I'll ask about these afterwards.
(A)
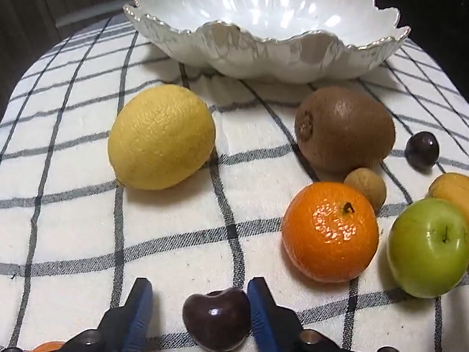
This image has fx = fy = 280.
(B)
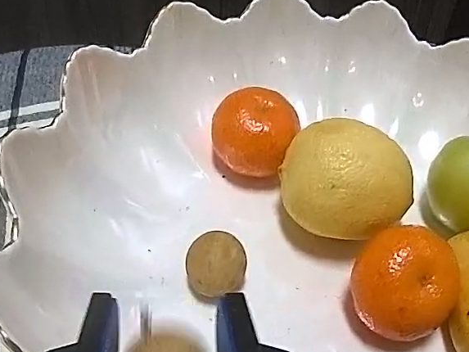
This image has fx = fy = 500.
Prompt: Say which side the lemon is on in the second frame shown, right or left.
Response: Right.

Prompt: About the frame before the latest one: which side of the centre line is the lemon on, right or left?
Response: Left.

